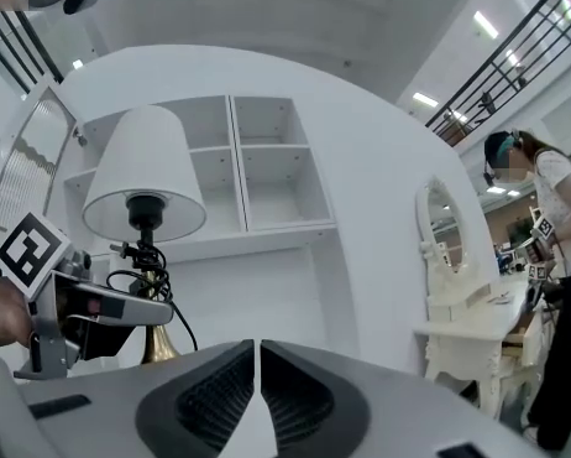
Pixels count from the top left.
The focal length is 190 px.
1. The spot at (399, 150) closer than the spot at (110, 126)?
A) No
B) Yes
A
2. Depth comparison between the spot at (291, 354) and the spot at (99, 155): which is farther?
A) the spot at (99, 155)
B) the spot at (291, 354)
A
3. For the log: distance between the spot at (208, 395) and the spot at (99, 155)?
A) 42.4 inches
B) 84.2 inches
A
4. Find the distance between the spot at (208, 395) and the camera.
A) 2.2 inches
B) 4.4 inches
A
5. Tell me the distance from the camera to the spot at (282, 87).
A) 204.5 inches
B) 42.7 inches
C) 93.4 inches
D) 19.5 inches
B
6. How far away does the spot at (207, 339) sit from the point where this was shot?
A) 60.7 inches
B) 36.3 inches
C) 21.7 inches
C
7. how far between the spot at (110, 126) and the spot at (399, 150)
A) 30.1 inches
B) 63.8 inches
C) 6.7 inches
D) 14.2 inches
B
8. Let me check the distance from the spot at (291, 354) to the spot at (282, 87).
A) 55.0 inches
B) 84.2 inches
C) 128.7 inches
A
